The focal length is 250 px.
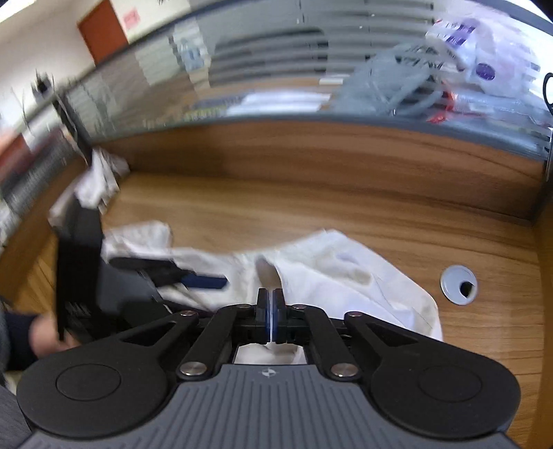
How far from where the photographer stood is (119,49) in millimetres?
370

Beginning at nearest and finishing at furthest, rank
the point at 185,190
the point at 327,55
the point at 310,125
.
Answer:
1. the point at 327,55
2. the point at 310,125
3. the point at 185,190

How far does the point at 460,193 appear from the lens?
0.345 metres

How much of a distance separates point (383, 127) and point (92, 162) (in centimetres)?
87.3

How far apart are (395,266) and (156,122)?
22.34 inches

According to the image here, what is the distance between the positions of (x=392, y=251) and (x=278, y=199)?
215 mm

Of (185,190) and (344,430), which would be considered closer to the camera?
(344,430)

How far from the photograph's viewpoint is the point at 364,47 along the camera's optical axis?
257mm

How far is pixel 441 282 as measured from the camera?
285 millimetres

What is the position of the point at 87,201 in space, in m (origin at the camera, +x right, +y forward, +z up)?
(-0.545, 0.635, 0.095)

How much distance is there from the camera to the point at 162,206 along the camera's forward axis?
1.746ft

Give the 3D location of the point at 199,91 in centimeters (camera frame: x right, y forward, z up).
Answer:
(-12.8, 41.6, 26.5)

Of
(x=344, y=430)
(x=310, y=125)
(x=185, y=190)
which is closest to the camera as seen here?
(x=344, y=430)

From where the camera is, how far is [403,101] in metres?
0.294

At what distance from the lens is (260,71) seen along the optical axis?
34.7 cm

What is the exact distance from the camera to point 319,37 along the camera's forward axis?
0.271m

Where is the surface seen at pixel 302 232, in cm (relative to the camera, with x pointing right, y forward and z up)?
(5.2, 39.3, 0.1)

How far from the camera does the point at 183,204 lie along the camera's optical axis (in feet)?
1.687

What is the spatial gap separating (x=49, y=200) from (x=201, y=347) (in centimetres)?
89.5

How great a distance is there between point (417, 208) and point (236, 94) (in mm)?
356

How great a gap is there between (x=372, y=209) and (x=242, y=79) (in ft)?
0.984

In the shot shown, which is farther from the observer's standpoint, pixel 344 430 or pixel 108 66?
pixel 108 66
